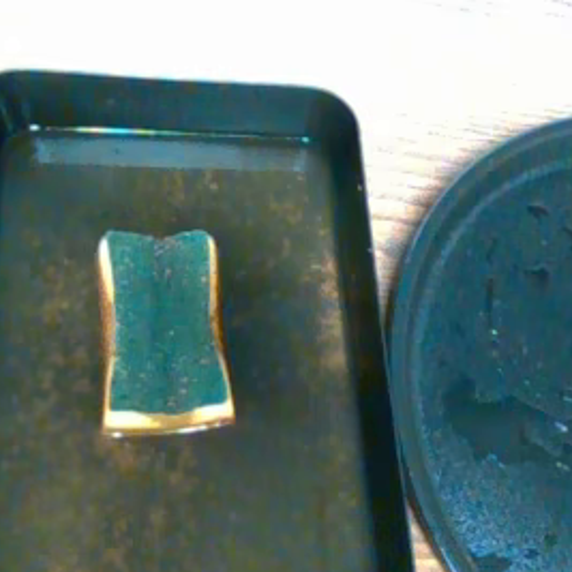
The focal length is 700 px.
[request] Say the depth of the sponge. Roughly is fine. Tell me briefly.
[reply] Somewhere near 297 mm.
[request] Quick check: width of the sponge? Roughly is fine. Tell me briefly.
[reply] Just about 50 mm.
